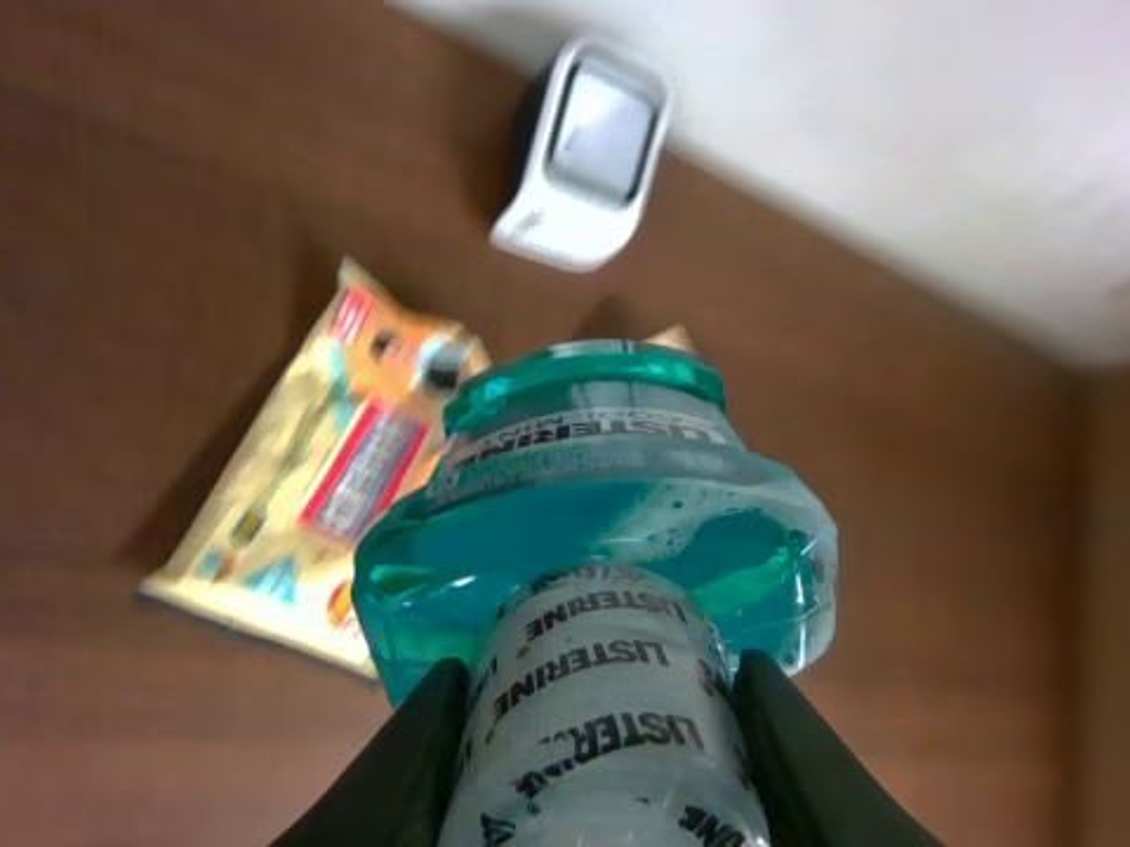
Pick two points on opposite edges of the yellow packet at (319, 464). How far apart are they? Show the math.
True size ≈ 20.6 cm
Endpoints: (254, 633), (385, 293)
Size in the image = √((385 - 254)² + (633 - 293)²) = 364 px
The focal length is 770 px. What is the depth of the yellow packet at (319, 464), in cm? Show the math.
Distance from the camera = focal length × true size / size in the image = 770 × 20.6 / 364 = 43.6 cm
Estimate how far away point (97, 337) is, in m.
0.41
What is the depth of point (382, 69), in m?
0.51
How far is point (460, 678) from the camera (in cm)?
8.8
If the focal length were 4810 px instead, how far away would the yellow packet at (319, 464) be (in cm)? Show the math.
Distance from the camera = focal length × true size / size in the image = 4810 × 20.6 / 364 = 272.2 cm
